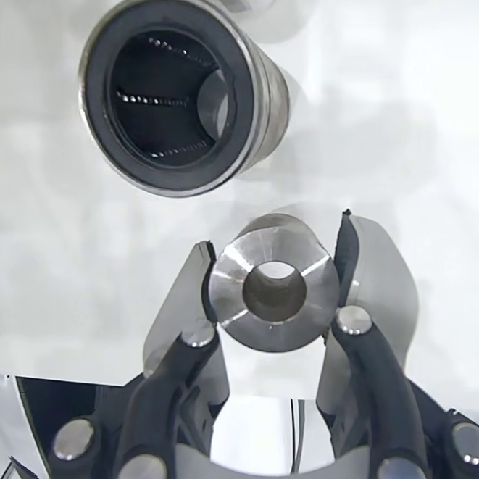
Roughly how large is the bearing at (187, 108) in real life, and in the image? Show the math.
Physical span ≈ 5.2 cm
Opposite edges: (102, 19), (245, 169)
Span in pixels = sqrt((245 - 102)^2 + (169 - 19)^2) = 207 px
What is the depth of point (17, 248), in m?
0.197
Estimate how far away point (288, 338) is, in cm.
10.5
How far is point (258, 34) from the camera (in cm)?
14.2
